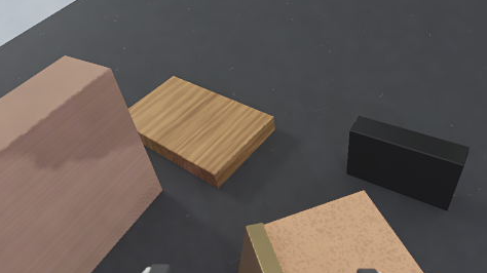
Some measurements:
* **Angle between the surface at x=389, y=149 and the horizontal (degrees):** 89°
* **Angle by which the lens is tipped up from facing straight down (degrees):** 46°
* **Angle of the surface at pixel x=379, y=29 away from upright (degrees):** 90°
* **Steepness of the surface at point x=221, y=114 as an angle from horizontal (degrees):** 0°
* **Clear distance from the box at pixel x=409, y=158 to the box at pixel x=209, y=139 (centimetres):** 9.2 centimetres
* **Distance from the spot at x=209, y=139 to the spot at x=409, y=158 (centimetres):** 19.0 centimetres
